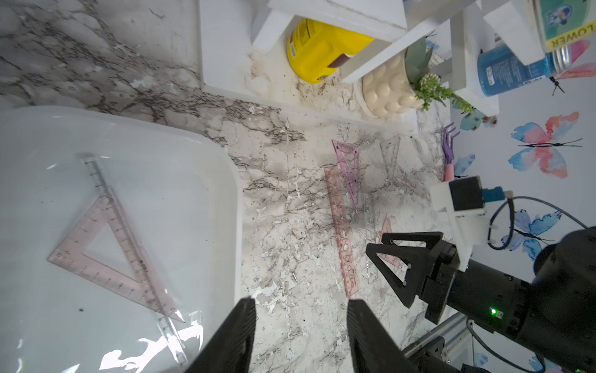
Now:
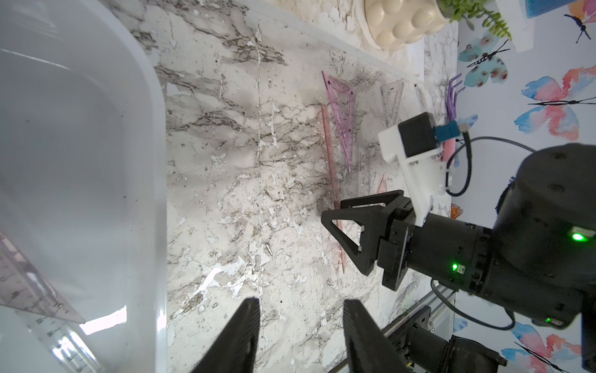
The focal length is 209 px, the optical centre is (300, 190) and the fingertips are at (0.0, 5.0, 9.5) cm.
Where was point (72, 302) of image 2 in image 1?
[178, 309]
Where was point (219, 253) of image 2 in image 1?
[260, 278]
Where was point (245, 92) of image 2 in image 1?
[278, 163]
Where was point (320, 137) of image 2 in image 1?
[332, 188]
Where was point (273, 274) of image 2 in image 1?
[298, 297]
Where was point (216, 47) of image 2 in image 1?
[261, 137]
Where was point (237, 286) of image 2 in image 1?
[271, 305]
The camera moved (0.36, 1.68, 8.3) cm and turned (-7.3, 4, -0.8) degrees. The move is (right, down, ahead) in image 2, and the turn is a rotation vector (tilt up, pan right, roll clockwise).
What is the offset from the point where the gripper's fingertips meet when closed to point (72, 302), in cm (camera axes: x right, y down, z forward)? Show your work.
Same point in image 1: (178, 309)
Lens distortion: small
Corrected for the turn = (178, 309) rotated by (7.3, -4, 0.8) degrees = (165, 278)
Disparity in x = 165 - 72 = 93 px
Pixels from centre = 165 - 300 = -135 px
Depth = (focal length · move right - pixels from centre · move ahead) / disparity = (209 · 0.36 - (-135) · 8.3) / 93 = (75.24 - (-1120.5)) / 93 = 1195.74 / 93 = 12.9 cm
Right of the camera ≈ -14.2 cm
Down from the camera ≈ 6.5 cm
From the fingertips = (right, down, depth) - fingertips = (-14.2, 6.5, 12.9) - (0.0, 5.0, 9.5) = (-14.2, 1.5, 3.4) cm
Is that point where the fingertips would close? no
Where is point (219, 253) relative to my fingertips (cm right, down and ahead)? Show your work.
Same point in image 1: (260, 278)
Lens distortion: small
Corrected for the turn = (260, 278) rotated by (7.3, -4, 0.8) degrees = (246, 249)
Disparity in x = 246 - 219 = 27 px
Pixels from centre = 246 - 300 = -54 px
Depth = (focal length · move right - pixels from centre · move ahead) / disparity = (209 · 0.36 - (-54) · 8.3) / 27 = (75.24 - (-448.2)) / 27 = 523.44 / 27 = 19.4 cm
Right of the camera ≈ -7.5 cm
Down from the camera ≈ 5.5 cm
From the fingertips = (right, down, depth) - fingertips = (-7.5, 5.5, 19.4) - (0.0, 5.0, 9.5) = (-7.5, 0.5, 9.9) cm
Is that point where the fingertips would close? no
